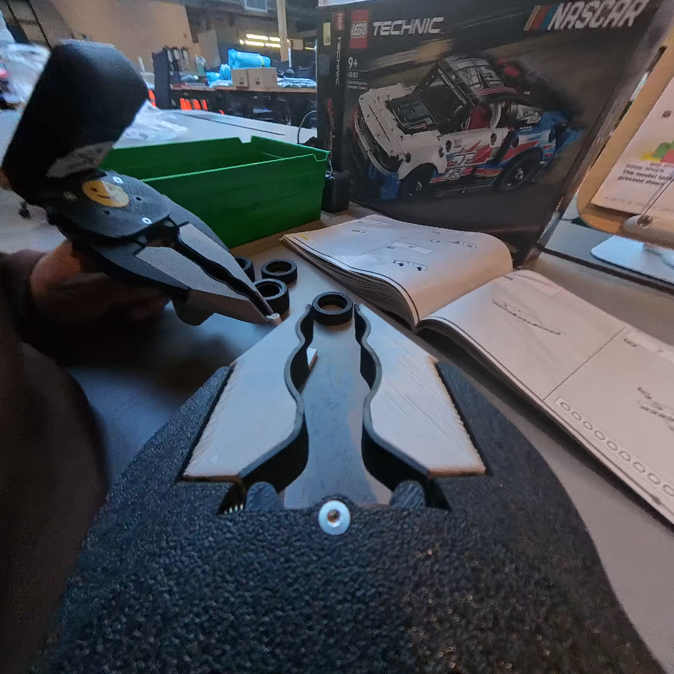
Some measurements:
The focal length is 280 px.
Depth of the point at (275, 92) from the viewer?
=> 250.9 cm
Is the point at (240, 389) out past 20 cm from the camera? True or false?
=> False
If I'm looking through this camera, how far away is the point at (215, 381)?
=> 8.8 cm
